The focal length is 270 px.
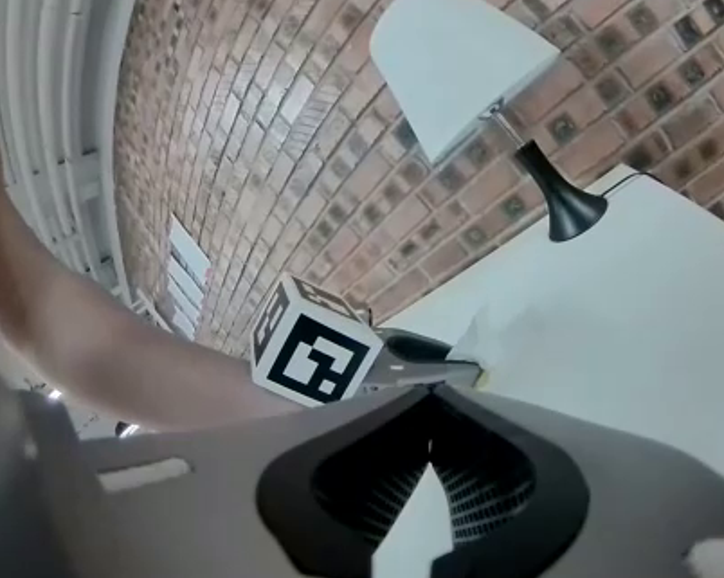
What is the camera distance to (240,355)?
1552 mm

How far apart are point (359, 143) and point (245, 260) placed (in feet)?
2.087

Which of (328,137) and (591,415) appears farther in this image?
(328,137)

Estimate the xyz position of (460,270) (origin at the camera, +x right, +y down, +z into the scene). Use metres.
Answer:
(0.212, -0.037, 0.566)

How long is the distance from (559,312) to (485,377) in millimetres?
98

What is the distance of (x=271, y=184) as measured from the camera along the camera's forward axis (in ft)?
2.346

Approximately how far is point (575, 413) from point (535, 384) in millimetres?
49

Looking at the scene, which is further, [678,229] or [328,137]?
[328,137]

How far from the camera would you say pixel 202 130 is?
29.72 inches

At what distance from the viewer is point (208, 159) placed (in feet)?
2.643

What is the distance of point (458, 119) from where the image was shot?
22.7 centimetres

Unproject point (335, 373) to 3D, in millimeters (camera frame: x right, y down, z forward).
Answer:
(-18, 56, 184)

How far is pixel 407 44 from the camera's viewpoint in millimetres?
225

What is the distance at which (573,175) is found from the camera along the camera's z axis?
0.342 metres

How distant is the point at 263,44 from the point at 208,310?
128.9 centimetres

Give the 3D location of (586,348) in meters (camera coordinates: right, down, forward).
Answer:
(0.166, 0.051, 0.162)

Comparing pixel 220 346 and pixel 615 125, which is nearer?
pixel 615 125

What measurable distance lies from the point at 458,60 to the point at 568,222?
245 millimetres

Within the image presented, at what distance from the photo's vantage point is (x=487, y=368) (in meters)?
0.254

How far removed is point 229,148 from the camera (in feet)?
2.392

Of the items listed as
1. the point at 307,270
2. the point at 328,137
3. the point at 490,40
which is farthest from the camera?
the point at 307,270

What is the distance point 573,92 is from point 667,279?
35.7 cm

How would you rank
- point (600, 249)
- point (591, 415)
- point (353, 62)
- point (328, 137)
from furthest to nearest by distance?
point (328, 137)
point (353, 62)
point (600, 249)
point (591, 415)
